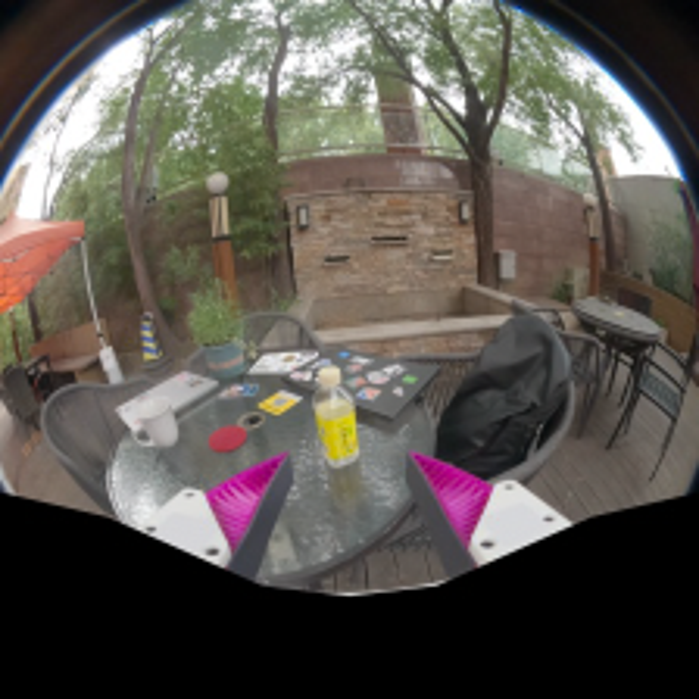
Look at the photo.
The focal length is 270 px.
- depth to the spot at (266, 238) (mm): 2809
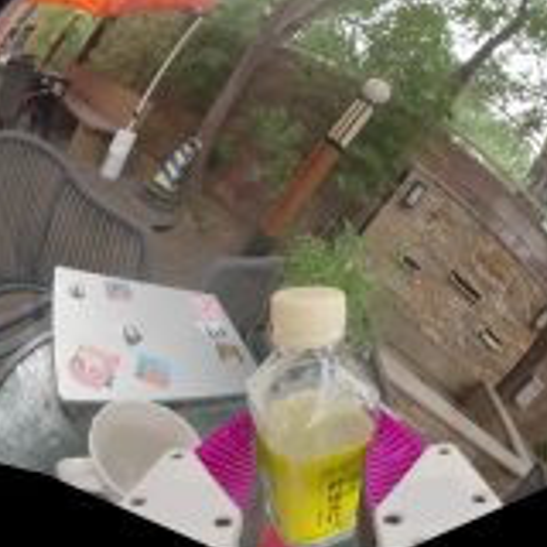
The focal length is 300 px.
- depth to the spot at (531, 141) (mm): 2210
